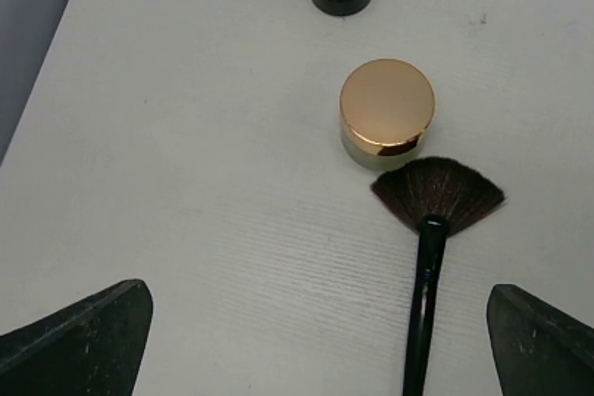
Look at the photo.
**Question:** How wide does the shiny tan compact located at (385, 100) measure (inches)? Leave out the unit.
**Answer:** 2.0

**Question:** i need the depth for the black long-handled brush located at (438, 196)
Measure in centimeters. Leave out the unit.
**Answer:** 35.2

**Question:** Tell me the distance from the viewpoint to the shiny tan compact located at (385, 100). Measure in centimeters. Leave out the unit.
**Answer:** 32.9

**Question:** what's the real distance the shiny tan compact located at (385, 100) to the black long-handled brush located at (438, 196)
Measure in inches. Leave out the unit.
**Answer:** 2.7

